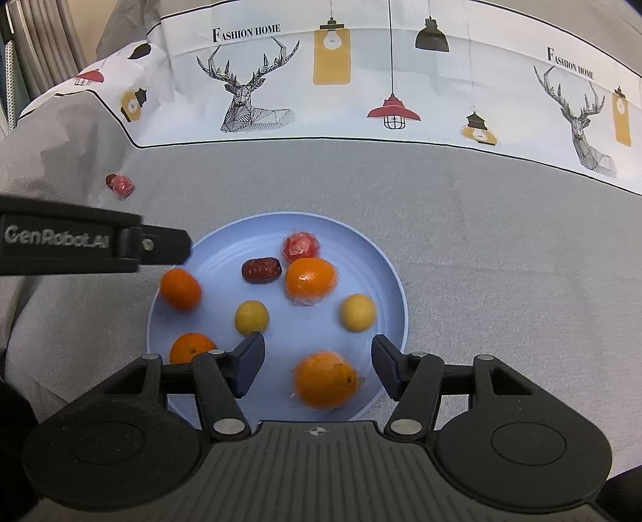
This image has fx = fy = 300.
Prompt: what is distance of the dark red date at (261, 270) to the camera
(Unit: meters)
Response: approx. 0.24m

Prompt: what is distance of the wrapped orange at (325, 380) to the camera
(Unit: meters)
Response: approx. 0.17m

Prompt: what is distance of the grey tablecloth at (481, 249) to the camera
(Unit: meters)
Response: approx. 0.26m

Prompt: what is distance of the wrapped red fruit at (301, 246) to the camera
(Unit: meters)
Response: approx. 0.24m

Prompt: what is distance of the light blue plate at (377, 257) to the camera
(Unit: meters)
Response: approx. 0.24m

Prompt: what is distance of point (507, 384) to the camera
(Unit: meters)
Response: approx. 0.07m

